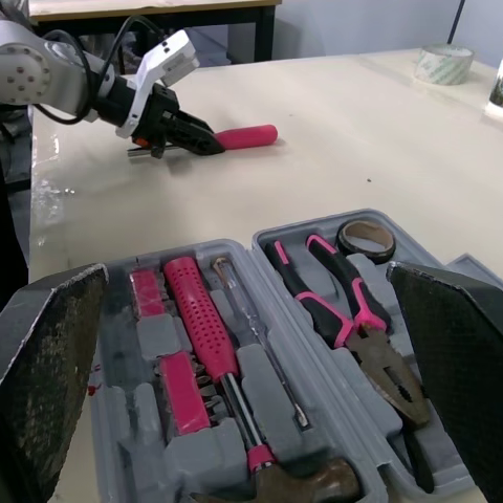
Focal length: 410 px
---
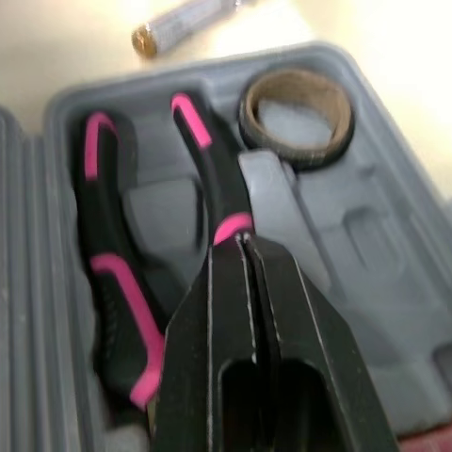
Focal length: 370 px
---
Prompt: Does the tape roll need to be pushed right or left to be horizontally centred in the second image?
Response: Left.

